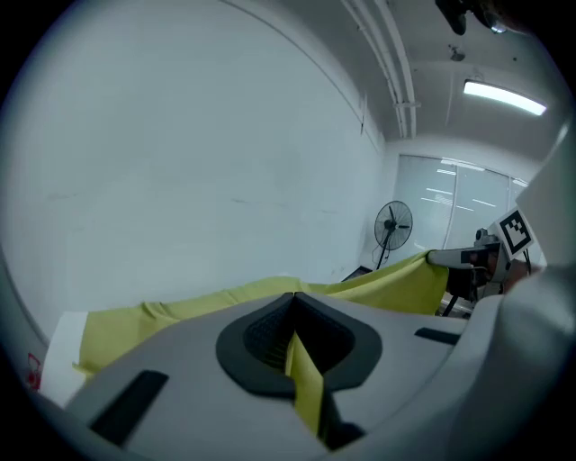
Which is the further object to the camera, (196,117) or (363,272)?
(363,272)

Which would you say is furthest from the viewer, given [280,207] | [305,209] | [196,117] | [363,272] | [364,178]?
[363,272]

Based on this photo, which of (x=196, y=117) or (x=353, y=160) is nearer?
(x=196, y=117)

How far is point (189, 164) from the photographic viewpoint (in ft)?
1.326

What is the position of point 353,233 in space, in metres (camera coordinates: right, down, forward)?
(0.823, 0.067, 1.669)

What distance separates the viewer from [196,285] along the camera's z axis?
1.679 ft

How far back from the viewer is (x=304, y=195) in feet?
2.865

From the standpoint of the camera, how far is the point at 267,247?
2.484ft

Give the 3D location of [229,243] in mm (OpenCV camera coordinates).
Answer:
(-279, 69, 591)

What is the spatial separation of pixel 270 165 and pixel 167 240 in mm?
564

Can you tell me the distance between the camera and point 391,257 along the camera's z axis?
2.100 metres

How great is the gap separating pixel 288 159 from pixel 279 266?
2.119 feet

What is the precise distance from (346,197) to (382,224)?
1.167 meters

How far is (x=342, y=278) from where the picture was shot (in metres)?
1.817

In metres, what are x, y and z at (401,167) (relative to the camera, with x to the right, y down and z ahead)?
(2.028, -1.100, 1.929)

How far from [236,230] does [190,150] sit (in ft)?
1.256

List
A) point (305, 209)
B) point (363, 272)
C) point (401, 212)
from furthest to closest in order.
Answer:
point (363, 272)
point (401, 212)
point (305, 209)

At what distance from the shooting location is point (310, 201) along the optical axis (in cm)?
93.0

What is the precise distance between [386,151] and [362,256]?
206.0 cm

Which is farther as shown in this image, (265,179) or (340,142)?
(340,142)

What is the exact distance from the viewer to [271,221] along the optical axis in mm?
735

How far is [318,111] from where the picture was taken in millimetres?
749

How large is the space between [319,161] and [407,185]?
2.132 meters
